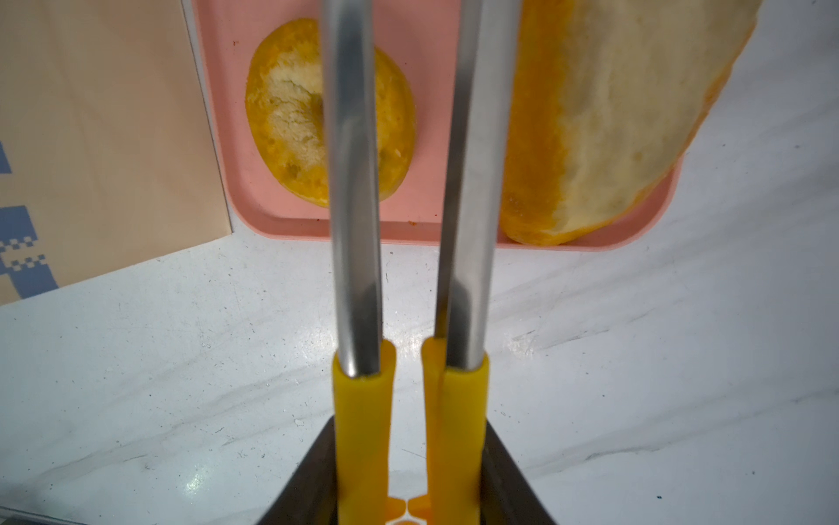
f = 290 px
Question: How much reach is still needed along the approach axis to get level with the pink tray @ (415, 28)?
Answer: 5.4 in along the approach axis.

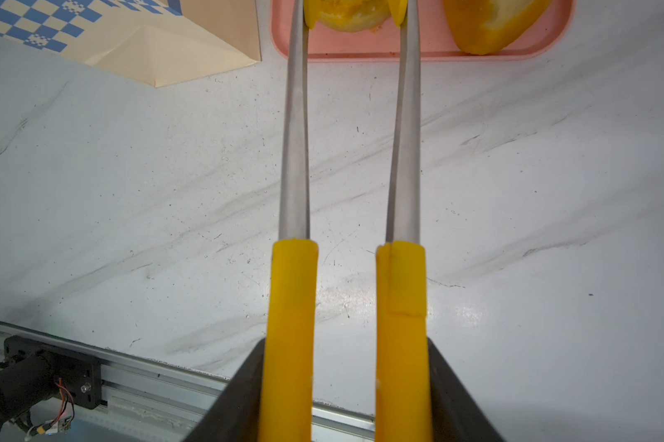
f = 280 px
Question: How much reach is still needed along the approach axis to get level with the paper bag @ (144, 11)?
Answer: 7.3 in along the approach axis.

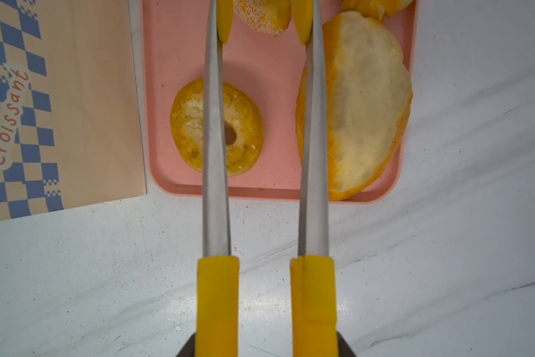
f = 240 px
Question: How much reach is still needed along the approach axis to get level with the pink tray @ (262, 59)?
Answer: 8.7 in along the approach axis.

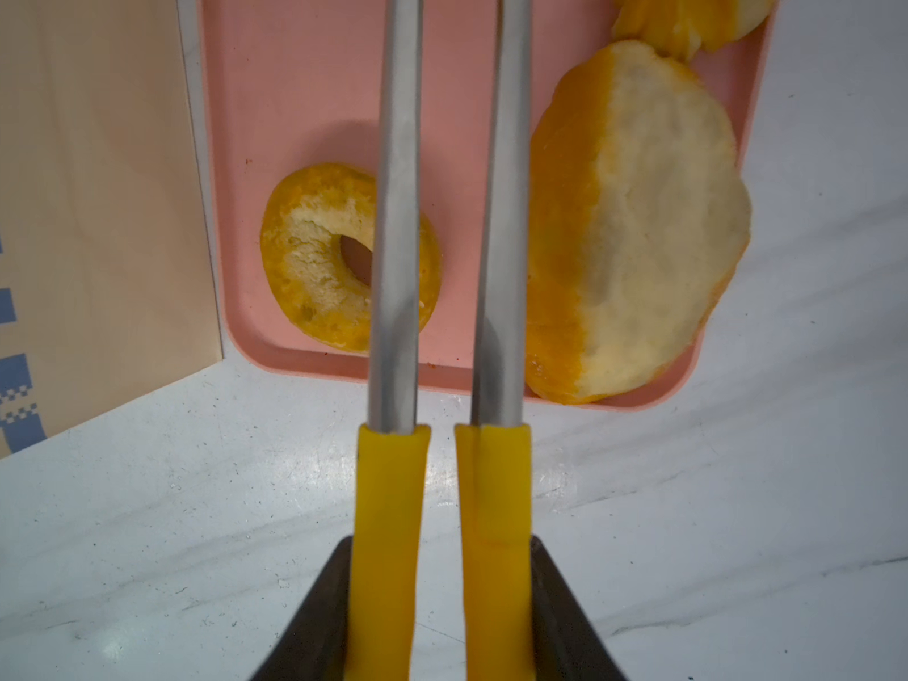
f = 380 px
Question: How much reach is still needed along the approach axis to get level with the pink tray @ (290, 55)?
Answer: 7.1 in along the approach axis.

